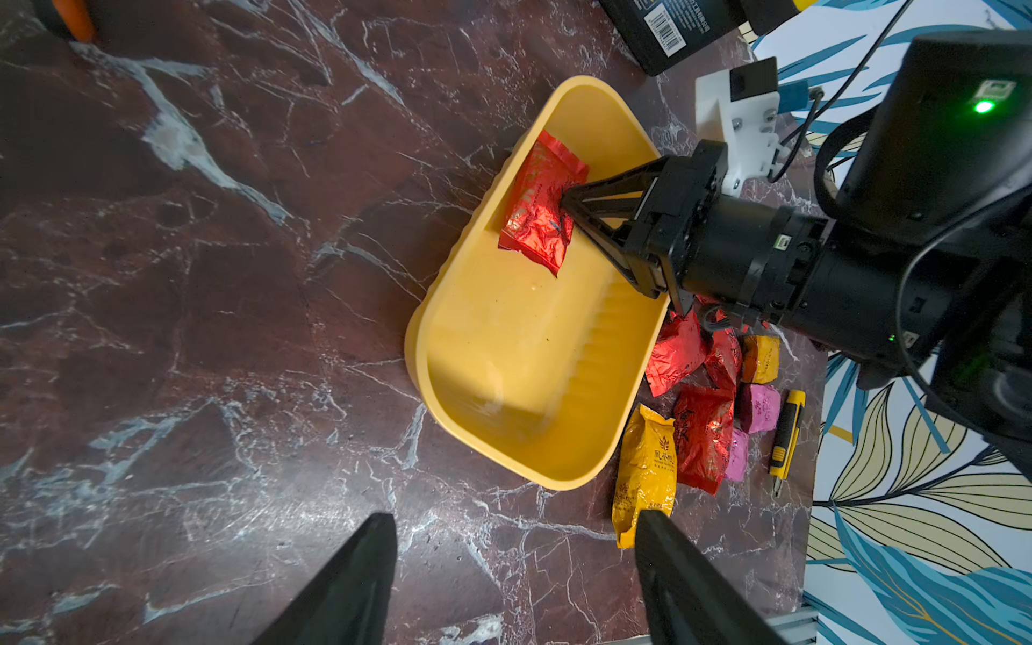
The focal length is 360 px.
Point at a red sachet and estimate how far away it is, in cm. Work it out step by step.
Pixel: (539, 227)
Edge pixels: (529, 258), (561, 142)
Apparent span = sqrt((561 - 529)^2 + (258 - 142)^2) = 120 px
True span: about 9.4 cm
Distance = focal length * true span / apparent span = 360 * 9.4 / 120 = 28.2 cm
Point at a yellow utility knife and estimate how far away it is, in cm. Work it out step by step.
Pixel: (786, 435)
Edge pixels: (773, 494), (796, 390)
Apparent span = sqrt((796 - 773)^2 + (494 - 390)^2) = 107 px
True span: about 15.1 cm
Distance = focal length * true span / apparent span = 360 * 15.1 / 107 = 50.8 cm
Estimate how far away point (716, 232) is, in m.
0.197
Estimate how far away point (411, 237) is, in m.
0.242
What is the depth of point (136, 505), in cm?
17.0
